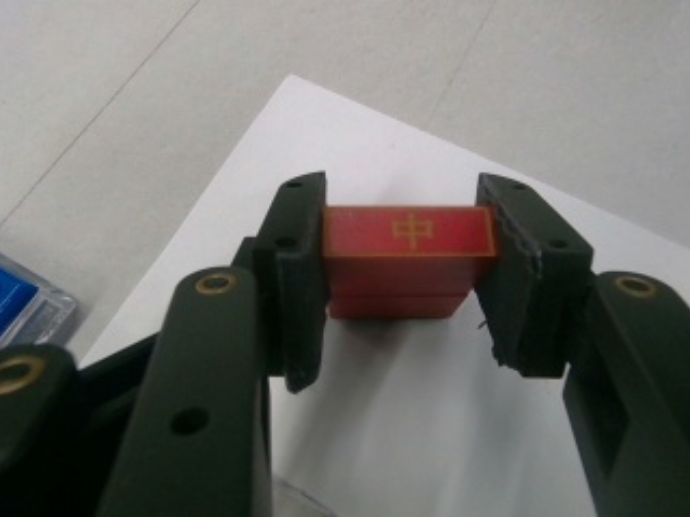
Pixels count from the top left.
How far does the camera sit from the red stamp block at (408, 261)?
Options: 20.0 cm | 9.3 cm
9.3 cm
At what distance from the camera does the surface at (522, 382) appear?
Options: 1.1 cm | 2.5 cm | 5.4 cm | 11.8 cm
11.8 cm
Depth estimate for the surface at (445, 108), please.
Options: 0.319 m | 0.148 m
0.148 m
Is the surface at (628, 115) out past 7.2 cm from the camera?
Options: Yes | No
Yes
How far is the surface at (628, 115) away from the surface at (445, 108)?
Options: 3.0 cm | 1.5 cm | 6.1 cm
6.1 cm
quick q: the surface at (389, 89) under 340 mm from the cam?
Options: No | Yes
Yes
